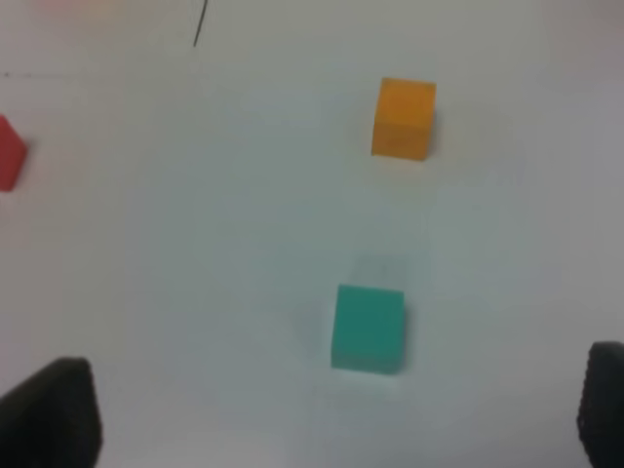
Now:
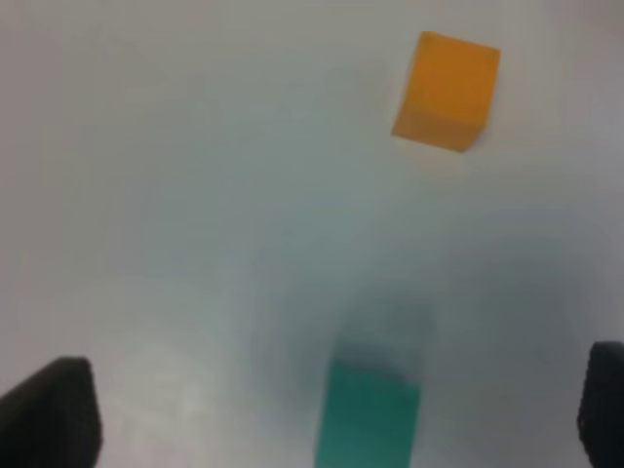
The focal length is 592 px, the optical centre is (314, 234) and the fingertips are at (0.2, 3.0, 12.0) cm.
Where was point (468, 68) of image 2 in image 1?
[415, 95]
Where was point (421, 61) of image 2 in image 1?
[383, 94]
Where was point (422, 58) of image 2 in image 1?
[384, 93]
